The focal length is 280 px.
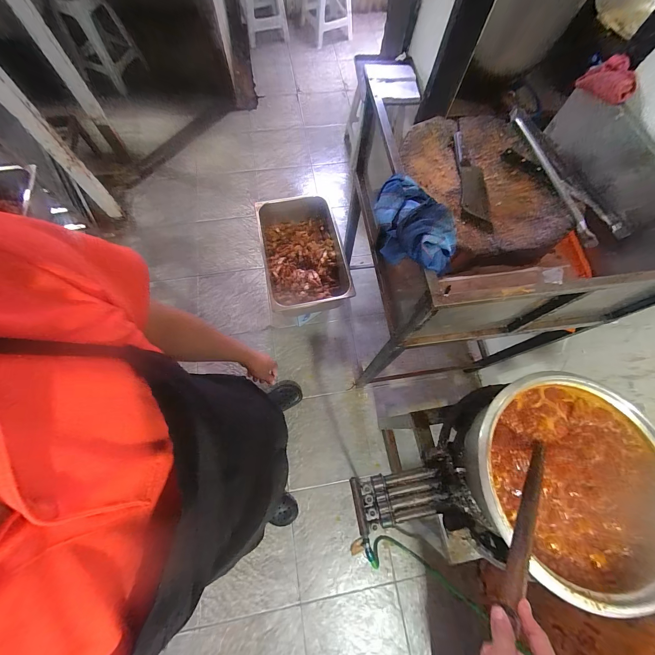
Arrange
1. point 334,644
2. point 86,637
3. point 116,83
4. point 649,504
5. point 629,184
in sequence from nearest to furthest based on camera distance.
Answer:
point 86,637 → point 649,504 → point 629,184 → point 334,644 → point 116,83

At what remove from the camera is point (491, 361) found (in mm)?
1235

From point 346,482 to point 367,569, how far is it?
1.068 feet

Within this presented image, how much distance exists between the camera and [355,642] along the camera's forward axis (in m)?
1.067

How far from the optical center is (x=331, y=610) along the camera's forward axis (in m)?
1.100

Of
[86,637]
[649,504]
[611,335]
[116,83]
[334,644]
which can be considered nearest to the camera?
[86,637]

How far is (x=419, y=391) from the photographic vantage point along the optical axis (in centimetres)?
138.7

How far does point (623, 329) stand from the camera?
78.8 cm

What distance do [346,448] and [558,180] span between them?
1.261 m

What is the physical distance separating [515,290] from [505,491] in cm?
43.0

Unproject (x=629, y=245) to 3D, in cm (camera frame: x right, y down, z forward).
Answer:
(76.4, -20.8, 70.0)

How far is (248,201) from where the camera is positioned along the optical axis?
5.822 ft

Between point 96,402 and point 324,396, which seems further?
point 324,396

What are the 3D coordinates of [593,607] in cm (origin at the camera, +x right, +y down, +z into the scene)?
(47.2, 49.7, 49.2)

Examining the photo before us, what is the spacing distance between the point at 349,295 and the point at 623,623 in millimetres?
1111

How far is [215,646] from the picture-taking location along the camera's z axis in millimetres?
1062

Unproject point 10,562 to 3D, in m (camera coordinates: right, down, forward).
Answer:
(-0.156, 0.116, 0.136)

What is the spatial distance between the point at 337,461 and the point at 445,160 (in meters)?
1.259

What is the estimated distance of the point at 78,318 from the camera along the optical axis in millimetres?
208

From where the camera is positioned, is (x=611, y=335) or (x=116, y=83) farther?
(x=116, y=83)

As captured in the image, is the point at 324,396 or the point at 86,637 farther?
the point at 324,396

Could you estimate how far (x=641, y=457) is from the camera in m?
0.638

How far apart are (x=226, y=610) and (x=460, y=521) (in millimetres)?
1041
